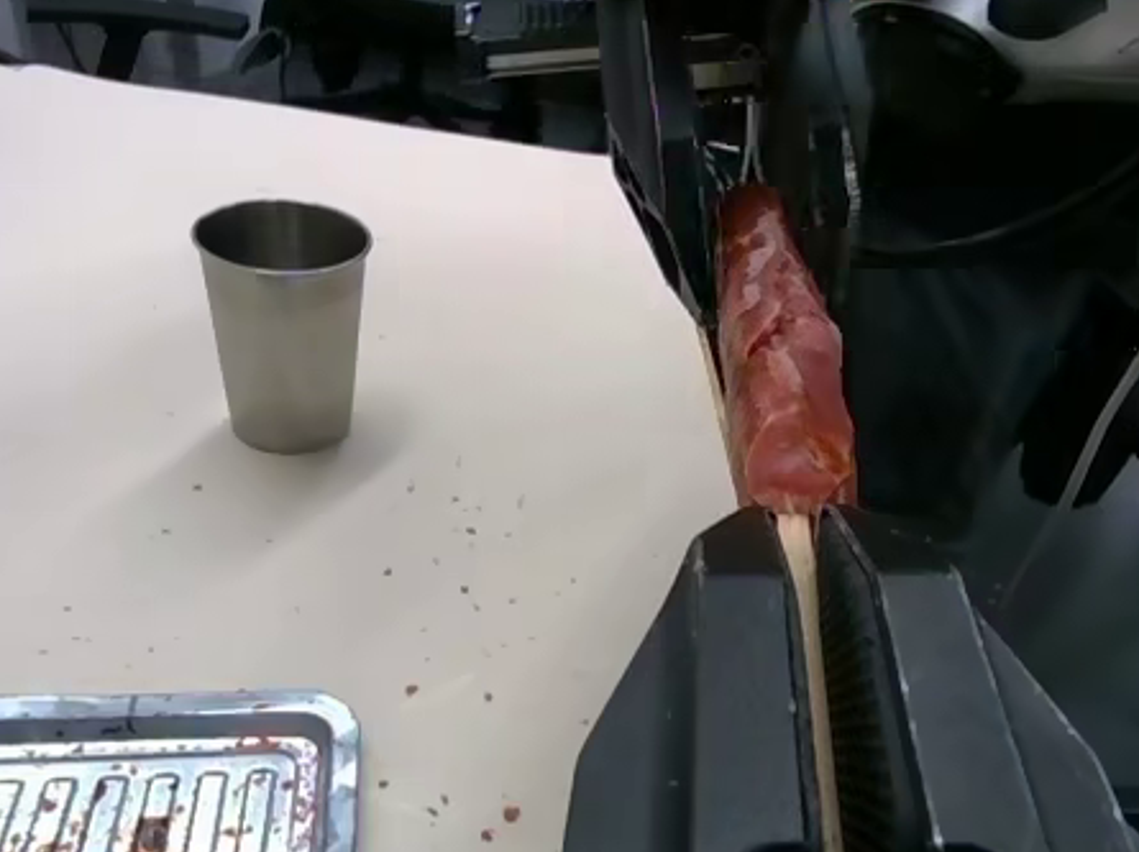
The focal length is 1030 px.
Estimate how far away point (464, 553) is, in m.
0.347
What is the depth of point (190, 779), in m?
0.249
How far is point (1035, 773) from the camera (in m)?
0.064
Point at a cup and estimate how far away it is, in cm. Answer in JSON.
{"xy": [282, 326], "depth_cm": 34.5}
